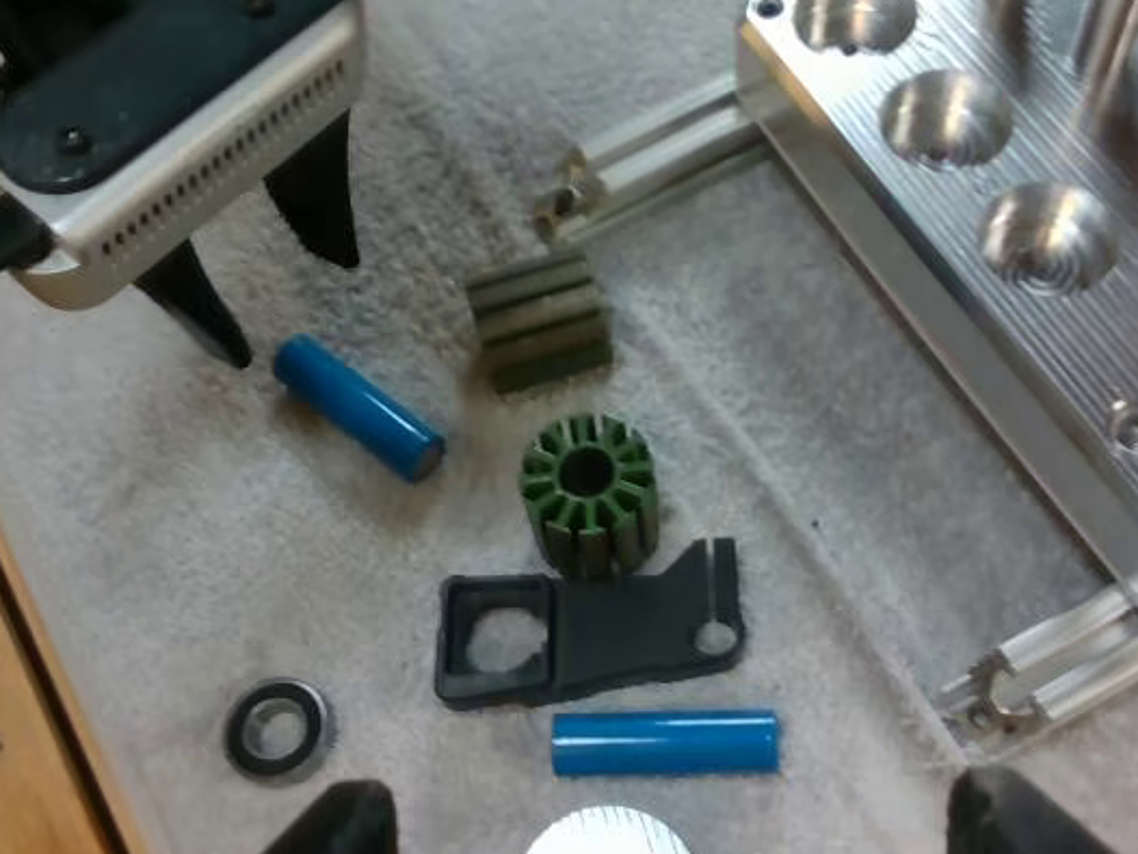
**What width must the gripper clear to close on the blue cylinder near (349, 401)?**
0.7 in

